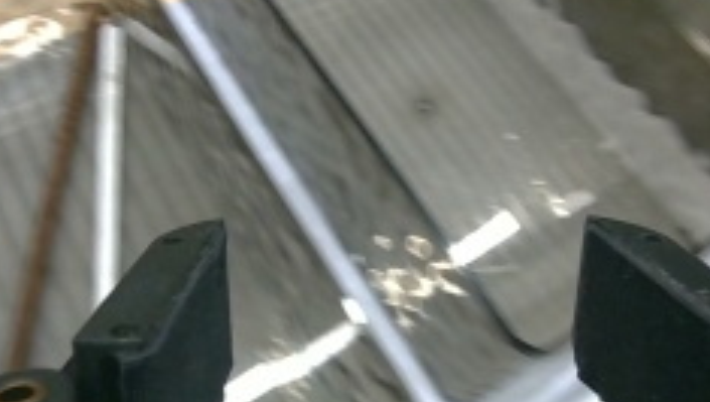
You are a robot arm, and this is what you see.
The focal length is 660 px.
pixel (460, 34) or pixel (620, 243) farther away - Pixel (460, 34)
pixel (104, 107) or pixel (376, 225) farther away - Pixel (104, 107)
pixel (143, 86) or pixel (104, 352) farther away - Pixel (143, 86)
